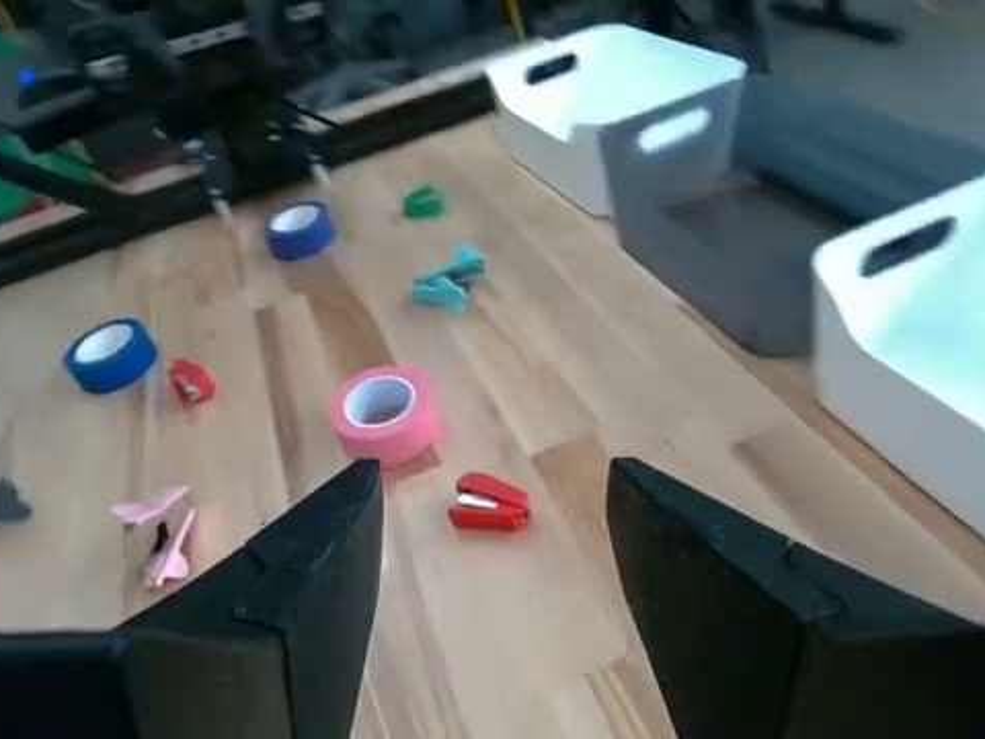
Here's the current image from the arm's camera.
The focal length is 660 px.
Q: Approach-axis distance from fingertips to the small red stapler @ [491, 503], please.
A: That'd be 186 mm.
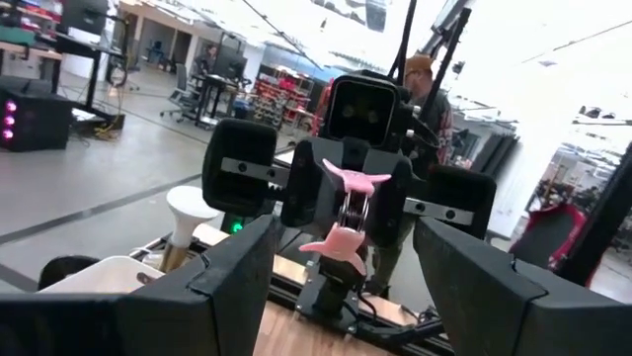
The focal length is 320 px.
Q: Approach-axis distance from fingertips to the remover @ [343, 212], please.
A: That'd be 22 mm.
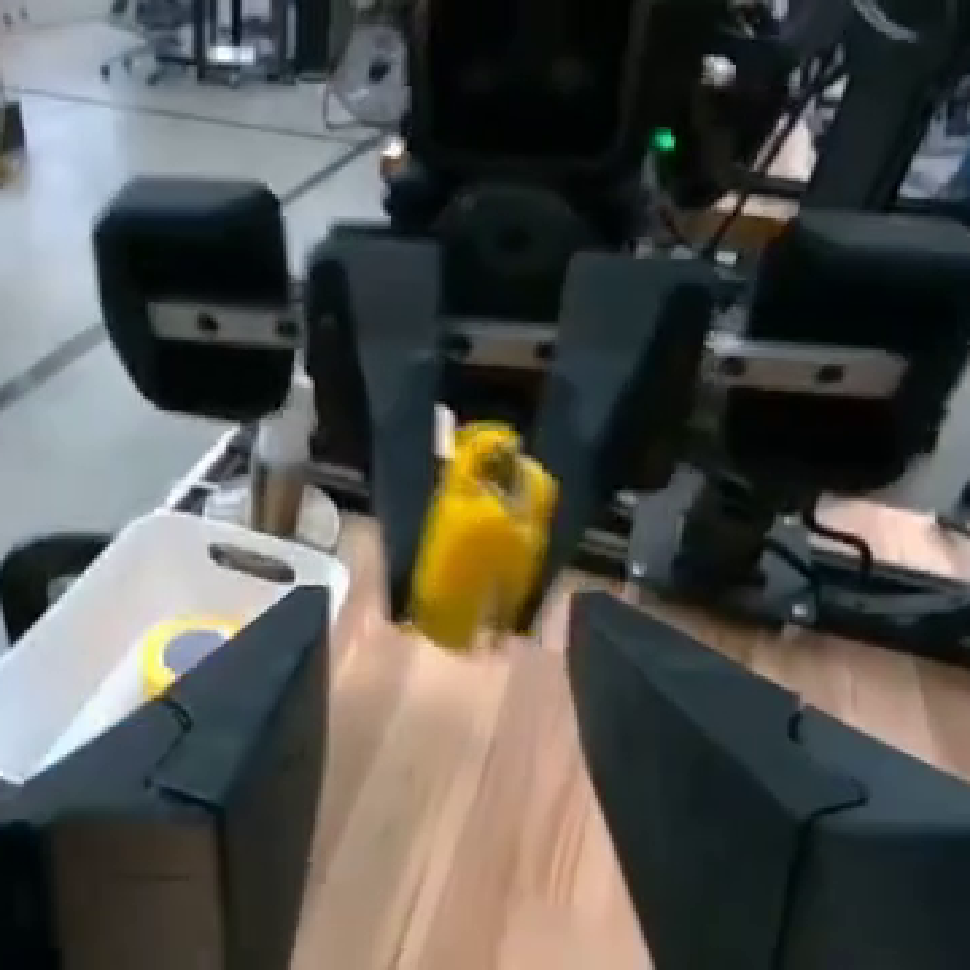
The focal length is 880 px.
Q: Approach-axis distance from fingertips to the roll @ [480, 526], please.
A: That'd be 26 mm.
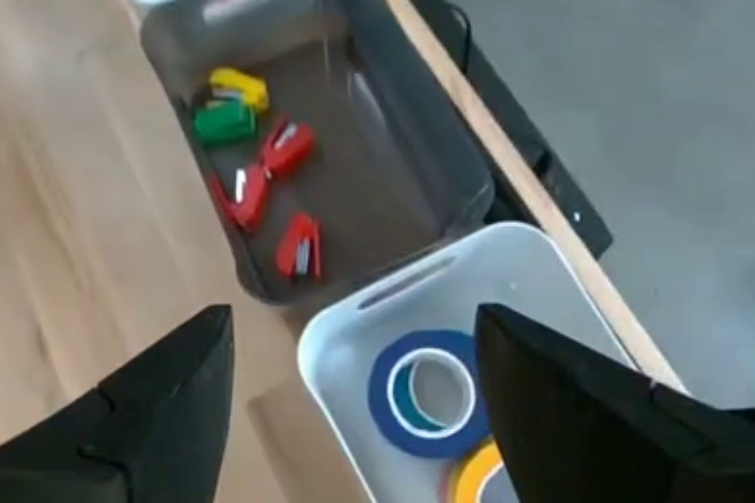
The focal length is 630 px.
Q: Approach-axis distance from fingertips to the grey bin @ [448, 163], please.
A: That'd be 259 mm.
